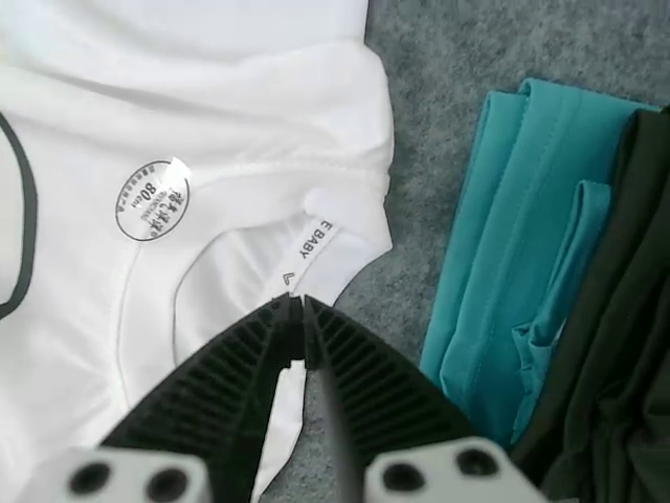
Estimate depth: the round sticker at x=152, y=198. It's 0.166 meters away.
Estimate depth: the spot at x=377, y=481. It's 0.072 meters away.
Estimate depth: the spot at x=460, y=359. It's 0.181 meters away.
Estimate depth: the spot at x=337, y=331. It's 0.115 meters away.
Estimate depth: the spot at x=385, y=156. It's 0.162 meters away.
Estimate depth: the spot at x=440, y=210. It's 0.170 meters away.
